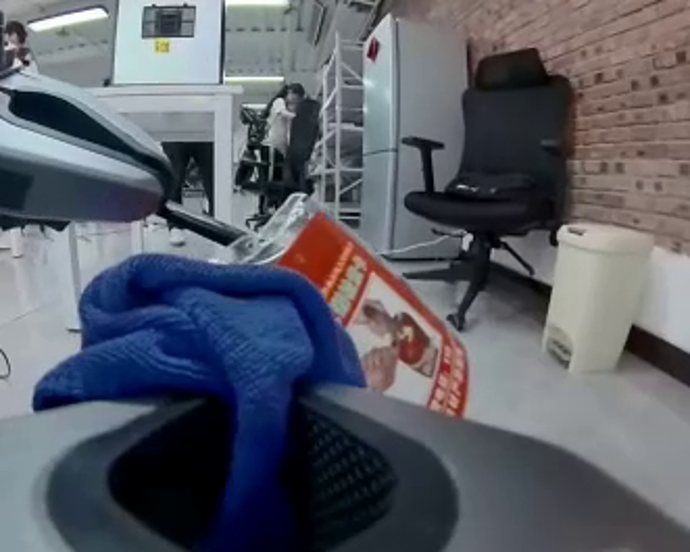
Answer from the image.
Depth reading at the spot at pixel (355, 73)?
Options: 2.78 m | 1.88 m
2.78 m
I need to know which is nearer the camera, the spot at pixel (534, 65) or the spot at pixel (226, 388).
Options: the spot at pixel (534, 65) | the spot at pixel (226, 388)
the spot at pixel (226, 388)
What distance is the spot at pixel (332, 26) from the camera at?
Options: 3.34 m | 4.85 m
3.34 m
Which is closer to the camera if you compare the spot at pixel (90, 107) and the spot at pixel (540, 155)?
Options: the spot at pixel (540, 155) | the spot at pixel (90, 107)
the spot at pixel (90, 107)
Depth to the spot at pixel (478, 255), please.
Options: 2.52 m | 1.26 m | 5.07 m | 0.62 m
1.26 m
Quick check: how far is the spot at pixel (540, 155) from the spot at pixel (534, 65)?
Options: 1.63 m | 0.81 m | 0.41 m
0.41 m
From the spot at pixel (226, 388), how far is the spot at pixel (90, 107)?
Options: 0.27 m | 0.14 m
0.14 m
